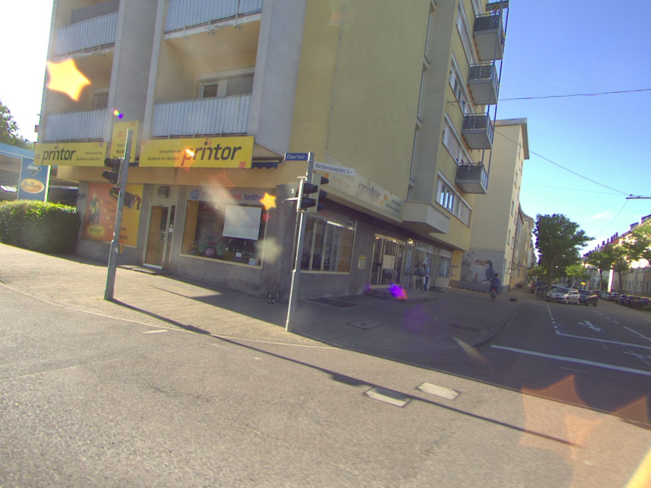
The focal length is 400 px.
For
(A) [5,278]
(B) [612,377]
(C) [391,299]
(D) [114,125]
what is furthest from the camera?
(C) [391,299]

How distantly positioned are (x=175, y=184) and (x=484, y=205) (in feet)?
106

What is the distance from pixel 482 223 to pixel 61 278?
118 ft

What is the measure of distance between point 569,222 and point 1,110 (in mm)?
73497

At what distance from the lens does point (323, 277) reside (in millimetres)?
13560

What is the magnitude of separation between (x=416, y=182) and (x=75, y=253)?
16067 mm

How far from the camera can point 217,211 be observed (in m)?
18.9

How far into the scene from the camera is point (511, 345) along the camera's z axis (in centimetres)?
1066

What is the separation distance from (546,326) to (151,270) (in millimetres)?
15450

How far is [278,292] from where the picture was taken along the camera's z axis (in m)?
11.2

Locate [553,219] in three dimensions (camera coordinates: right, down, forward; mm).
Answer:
(26586, -2715, 47577)

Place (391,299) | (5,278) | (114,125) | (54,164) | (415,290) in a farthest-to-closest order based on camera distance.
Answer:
(415,290) → (391,299) → (54,164) → (114,125) → (5,278)

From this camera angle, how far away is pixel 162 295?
9663 mm

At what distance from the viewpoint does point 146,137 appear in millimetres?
11669

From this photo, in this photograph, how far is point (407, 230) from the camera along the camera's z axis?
2092cm

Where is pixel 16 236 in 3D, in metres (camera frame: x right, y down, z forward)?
(-12.39, -0.27, 15.79)

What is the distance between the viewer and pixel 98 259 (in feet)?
49.3

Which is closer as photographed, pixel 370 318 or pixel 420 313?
pixel 370 318

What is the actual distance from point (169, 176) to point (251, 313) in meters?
6.44

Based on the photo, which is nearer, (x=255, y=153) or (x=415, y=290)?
(x=255, y=153)

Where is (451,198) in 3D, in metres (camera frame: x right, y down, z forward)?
(7.99, -2.75, 25.74)

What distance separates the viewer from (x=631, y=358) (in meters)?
10.6

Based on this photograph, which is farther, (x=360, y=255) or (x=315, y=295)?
(x=360, y=255)
